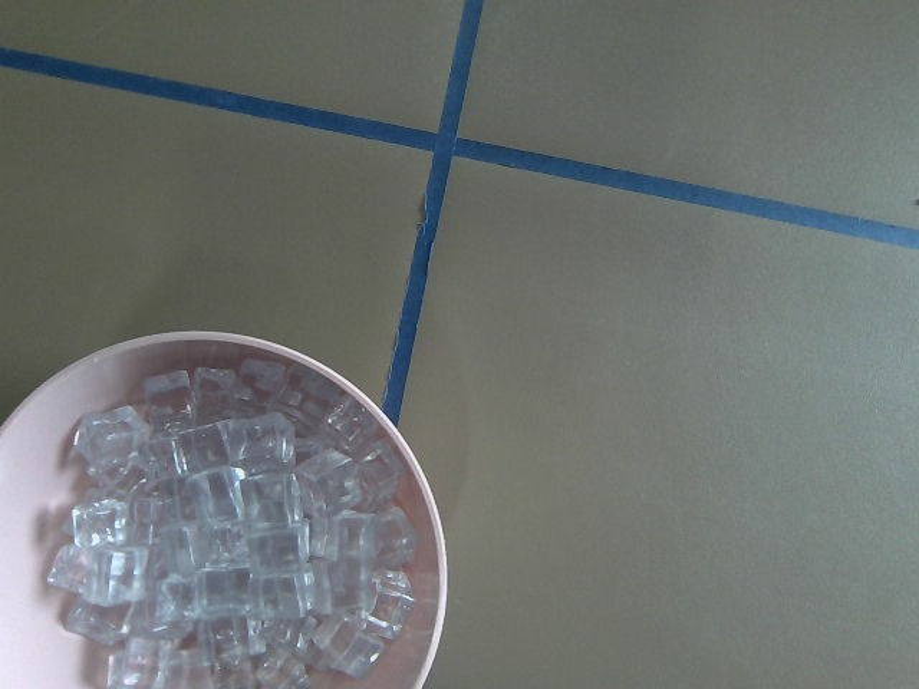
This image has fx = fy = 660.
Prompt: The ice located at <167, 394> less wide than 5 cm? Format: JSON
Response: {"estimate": true}

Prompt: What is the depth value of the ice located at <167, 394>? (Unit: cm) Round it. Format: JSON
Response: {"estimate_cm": 31}

